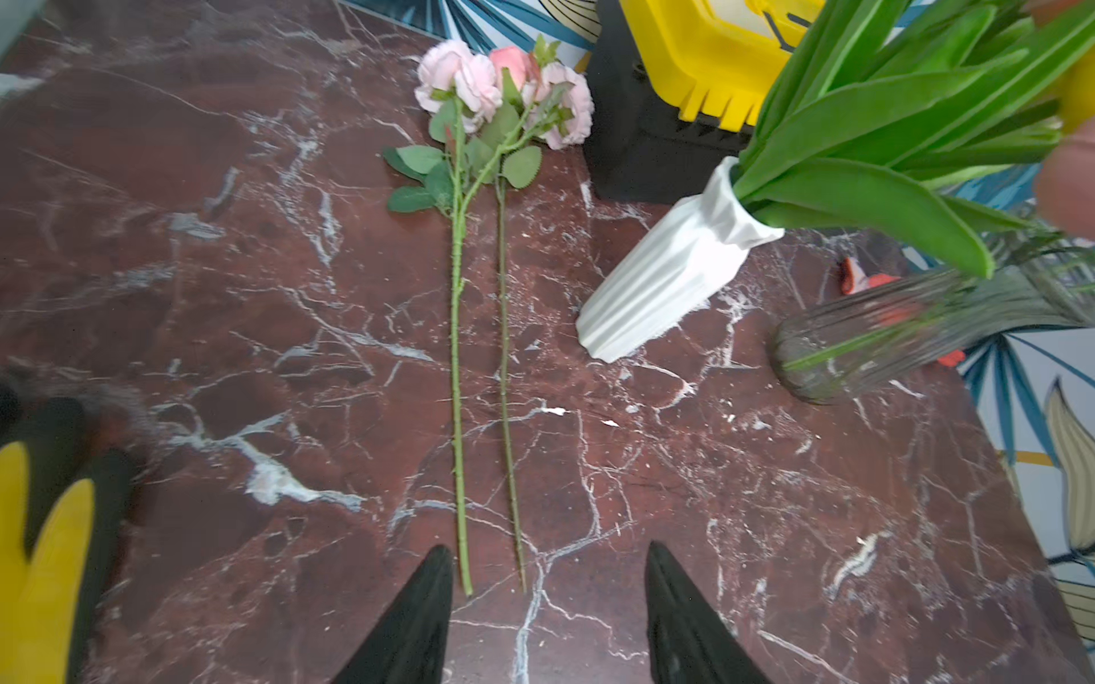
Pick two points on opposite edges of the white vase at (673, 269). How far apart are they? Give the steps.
Real size ≈ 6.0 cm
Opposite edges: (644, 236), (704, 304)
Size in pixels = √((704 - 644)² + (304 - 236)²) = 91 px
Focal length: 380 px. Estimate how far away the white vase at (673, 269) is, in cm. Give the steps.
Distance from the camera = focal length × real size / size in pixels = 380 × 6.0 / 91 = 25.1 cm
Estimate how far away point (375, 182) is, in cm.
34.4
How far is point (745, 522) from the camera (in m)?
0.354
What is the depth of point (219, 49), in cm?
33.7
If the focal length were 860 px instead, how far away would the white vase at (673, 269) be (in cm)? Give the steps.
Distance from the camera = focal length × real size / size in pixels = 860 × 6.0 / 91 = 56.7 cm
